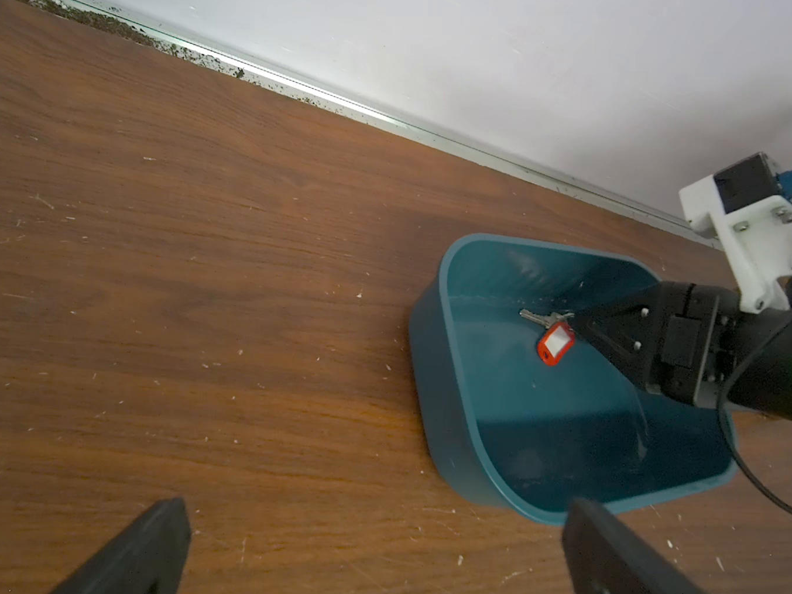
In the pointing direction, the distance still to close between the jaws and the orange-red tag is 8 inches.
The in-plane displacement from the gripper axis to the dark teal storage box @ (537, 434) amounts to 5 inches right and 6 inches down.
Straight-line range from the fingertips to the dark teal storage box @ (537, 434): 10 inches.
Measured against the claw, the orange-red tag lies right.
